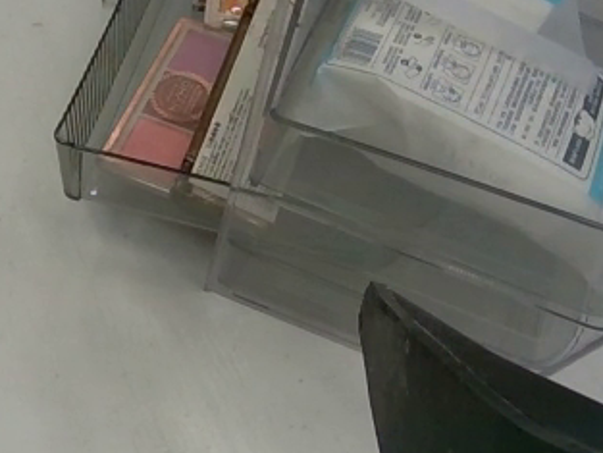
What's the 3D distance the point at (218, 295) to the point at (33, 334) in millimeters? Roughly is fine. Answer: Best guess: 100 millimetres.
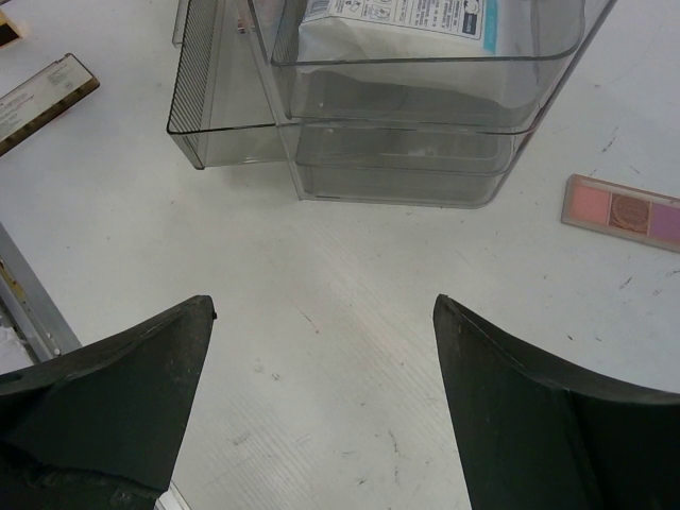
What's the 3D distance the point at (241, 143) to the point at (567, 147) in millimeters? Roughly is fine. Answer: Best guess: 297 millimetres.
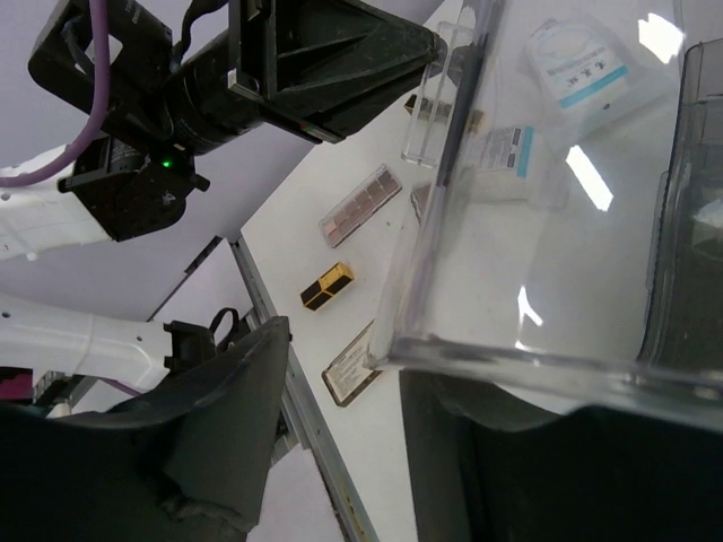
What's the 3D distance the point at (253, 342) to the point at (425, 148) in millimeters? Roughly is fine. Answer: Best guess: 109 millimetres.
